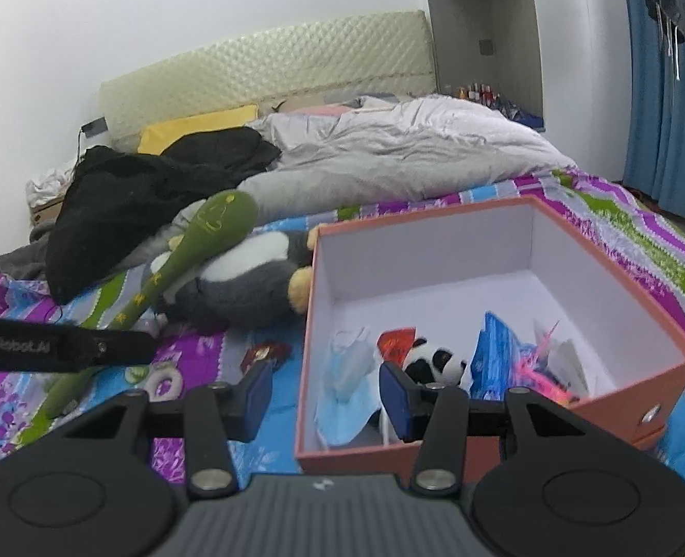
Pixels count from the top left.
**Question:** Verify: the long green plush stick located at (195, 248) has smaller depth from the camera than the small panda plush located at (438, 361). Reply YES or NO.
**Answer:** NO.

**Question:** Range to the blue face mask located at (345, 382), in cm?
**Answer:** 35.3

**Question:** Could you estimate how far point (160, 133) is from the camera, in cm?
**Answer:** 166.7

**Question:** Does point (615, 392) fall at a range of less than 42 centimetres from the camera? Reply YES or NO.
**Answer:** YES.

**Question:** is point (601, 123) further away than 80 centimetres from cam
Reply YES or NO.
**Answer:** YES.

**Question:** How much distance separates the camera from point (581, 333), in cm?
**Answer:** 38.8

